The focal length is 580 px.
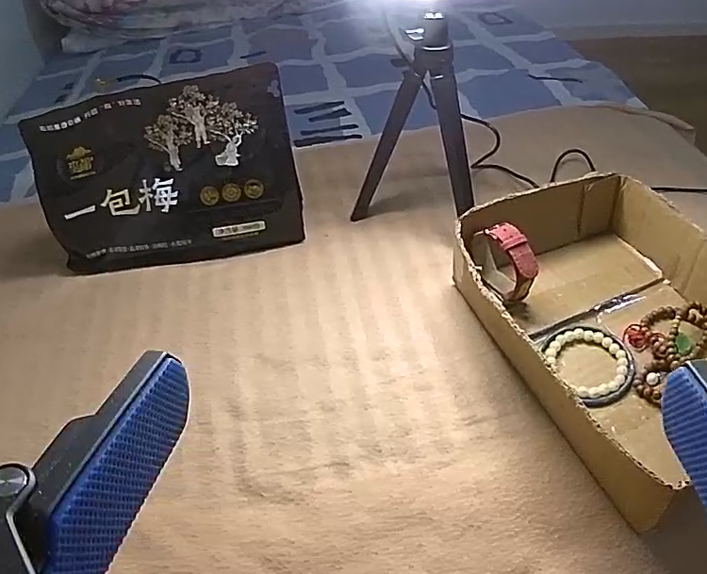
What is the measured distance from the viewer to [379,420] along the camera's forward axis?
0.38m

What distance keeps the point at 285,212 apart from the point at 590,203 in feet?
0.88

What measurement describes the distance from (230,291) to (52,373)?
17.0 centimetres

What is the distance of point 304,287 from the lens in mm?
485

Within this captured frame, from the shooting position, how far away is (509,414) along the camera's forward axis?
37.1 centimetres

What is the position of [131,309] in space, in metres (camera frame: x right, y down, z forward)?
(-0.191, 0.024, 0.477)

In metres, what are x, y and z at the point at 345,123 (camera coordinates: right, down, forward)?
(-0.012, -0.207, 0.722)

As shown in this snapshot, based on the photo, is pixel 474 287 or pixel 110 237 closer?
pixel 474 287

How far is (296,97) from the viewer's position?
2.601ft

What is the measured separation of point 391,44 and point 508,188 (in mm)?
496

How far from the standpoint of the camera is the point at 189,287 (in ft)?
1.62

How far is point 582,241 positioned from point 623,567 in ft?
0.96

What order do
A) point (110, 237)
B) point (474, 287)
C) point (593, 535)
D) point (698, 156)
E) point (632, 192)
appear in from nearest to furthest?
point (593, 535) < point (474, 287) < point (632, 192) < point (110, 237) < point (698, 156)

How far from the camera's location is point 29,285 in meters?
0.51

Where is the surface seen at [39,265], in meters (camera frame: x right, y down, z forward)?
(-0.318, -0.011, 0.527)

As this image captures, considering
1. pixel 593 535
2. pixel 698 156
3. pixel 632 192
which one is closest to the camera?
pixel 593 535

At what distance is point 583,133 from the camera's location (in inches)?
25.13

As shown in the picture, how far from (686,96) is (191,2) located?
1.37m

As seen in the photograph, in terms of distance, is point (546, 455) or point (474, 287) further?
point (474, 287)

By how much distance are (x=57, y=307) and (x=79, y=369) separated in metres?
0.09

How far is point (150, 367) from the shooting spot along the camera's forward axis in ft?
0.34

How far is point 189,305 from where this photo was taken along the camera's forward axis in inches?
18.83
